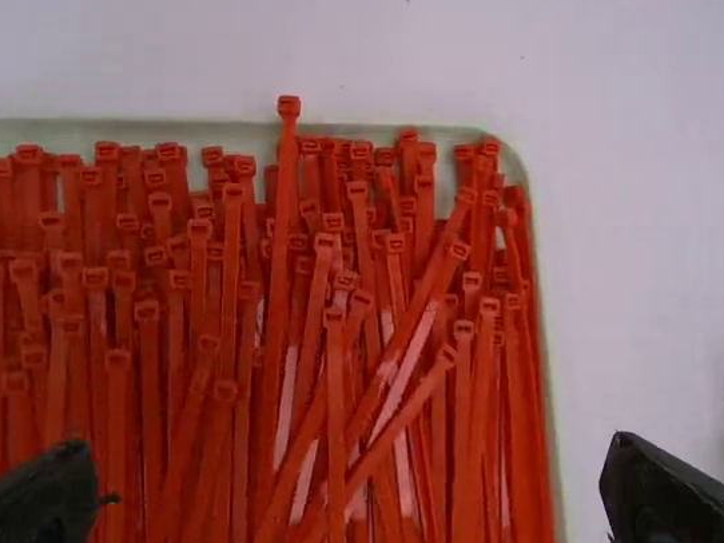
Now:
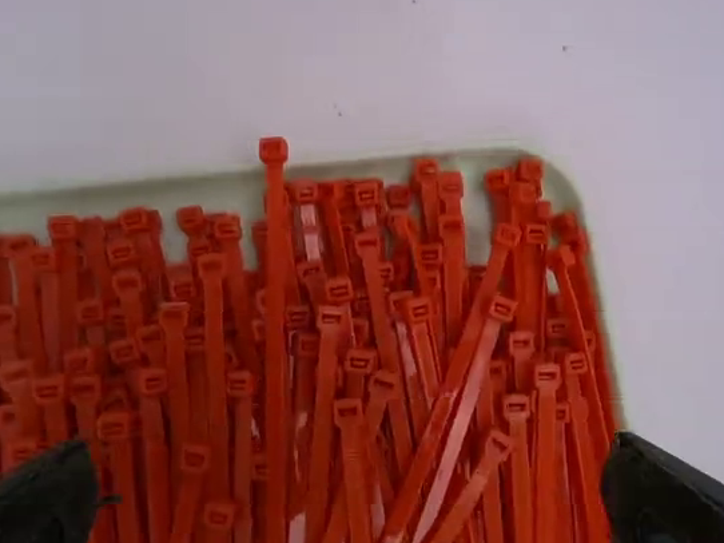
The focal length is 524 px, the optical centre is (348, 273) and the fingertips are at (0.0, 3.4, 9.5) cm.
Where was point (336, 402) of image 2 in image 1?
[326, 310]
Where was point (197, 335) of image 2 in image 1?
[215, 248]
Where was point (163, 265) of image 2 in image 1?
[187, 192]
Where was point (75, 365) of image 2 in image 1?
[116, 263]
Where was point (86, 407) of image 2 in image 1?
[123, 296]
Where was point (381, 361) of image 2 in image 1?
[361, 282]
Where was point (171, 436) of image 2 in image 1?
[189, 326]
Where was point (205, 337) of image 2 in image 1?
[223, 249]
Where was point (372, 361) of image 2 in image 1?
[354, 281]
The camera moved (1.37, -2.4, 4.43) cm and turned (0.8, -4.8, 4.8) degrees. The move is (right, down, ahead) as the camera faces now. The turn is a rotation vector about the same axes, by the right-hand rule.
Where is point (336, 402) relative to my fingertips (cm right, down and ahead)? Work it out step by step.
Match in image 1: (326, 310)
Lens distortion: small
Corrected for the turn = (326, 310) rotated by (-0.8, 4.8, -4.8) degrees = (373, 317)
Parallax in y = 317 - 402 = -85 px
Pixels from centre = 317 - 273 = 44 px
Depth = (focal length * move down - pixels from centre * move ahead) / parallax = (524 * (-2.4) - 44 * 4.43) / (-85) = (-1257.6 - 194.92) / (-85) = -1452.52 / (-85) = 17.1 cm
Right of the camera = (x - centre x) * depth / focal length = (336 - 348) * 17.1 / 524 = -0.4 cm
Down from the camera = (y - centre y) * depth / focal length = (402 - 273) * 17.1 / 524 = 4.2 cm
Offset = (right, down, depth) - fingertips = (-0.4, 4.2, 17.1) - (0.0, 3.4, 9.5) = (-0.4, 0.8, 7.6) cm
Between the fingers? no
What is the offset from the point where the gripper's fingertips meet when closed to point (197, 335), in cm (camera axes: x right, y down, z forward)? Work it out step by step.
Match in image 1: (215, 248)
Lens distortion: small
Corrected for the turn = (215, 248) rotated by (-0.8, 4.8, -4.8) degrees = (260, 265)
Parallax in y = 265 - 335 = -70 px
Pixels from centre = 265 - 273 = -8 px
Depth = (focal length * move down - pixels from centre * move ahead) / parallax = (524 * (-2.4) - (-8) * 4.43) / (-70) = (-1257.6 - (-35.44)) / (-70) = -1222.16 / (-70) = 17.5 cm
Right of the camera = (x - centre x) * depth / focal length = (197 - 348) * 17.5 / 524 = -5.0 cm
Down from the camera = (y - centre y) * depth / focal length = (335 - 273) * 17.5 / 524 = 2.1 cm
Offset = (right, down, depth) - fingertips = (-5.0, 2.1, 17.5) - (0.0, 3.4, 9.5) = (-5.0, -1.3, 8.0) cm
Between the fingers? no
